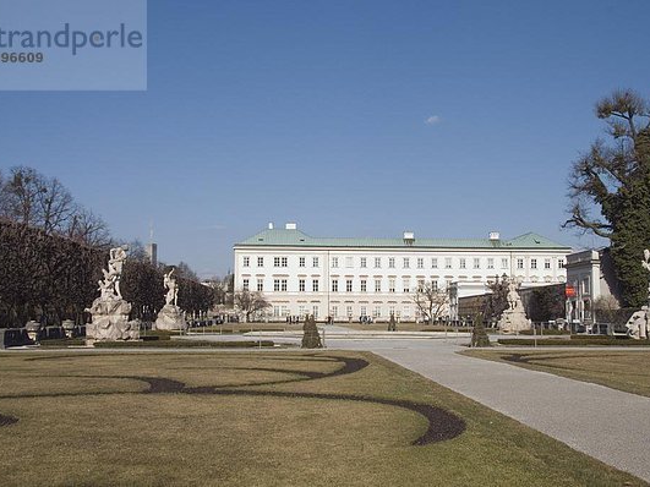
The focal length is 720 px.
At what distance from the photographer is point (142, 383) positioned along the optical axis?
1726cm

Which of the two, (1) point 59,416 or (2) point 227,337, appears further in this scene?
(2) point 227,337

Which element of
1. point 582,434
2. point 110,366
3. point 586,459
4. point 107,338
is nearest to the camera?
point 586,459

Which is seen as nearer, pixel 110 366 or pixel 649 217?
pixel 110 366

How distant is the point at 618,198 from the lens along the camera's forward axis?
55.5 m

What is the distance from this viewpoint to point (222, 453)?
9.04m

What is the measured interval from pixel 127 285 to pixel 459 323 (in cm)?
3489

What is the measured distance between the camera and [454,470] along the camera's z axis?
8.13 meters

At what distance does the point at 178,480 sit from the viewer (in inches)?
304

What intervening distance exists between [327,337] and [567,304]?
29.1 meters

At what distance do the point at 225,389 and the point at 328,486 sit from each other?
8738mm

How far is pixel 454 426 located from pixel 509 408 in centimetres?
260

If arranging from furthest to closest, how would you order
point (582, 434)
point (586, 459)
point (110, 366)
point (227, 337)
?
1. point (227, 337)
2. point (110, 366)
3. point (582, 434)
4. point (586, 459)

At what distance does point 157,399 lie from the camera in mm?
14137

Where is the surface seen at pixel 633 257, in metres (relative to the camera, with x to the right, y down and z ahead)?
(23.45, 1.07, 54.58)

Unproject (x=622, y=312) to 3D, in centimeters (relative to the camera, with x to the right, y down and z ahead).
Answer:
(2166, 504, 5228)

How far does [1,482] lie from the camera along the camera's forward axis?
754 centimetres

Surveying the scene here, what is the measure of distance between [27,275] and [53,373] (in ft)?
93.4

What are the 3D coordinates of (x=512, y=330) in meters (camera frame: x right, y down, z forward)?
(13.53, 6.32, 51.92)

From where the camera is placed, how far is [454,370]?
69.6 ft

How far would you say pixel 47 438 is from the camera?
32.6ft

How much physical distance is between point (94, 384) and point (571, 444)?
1134cm
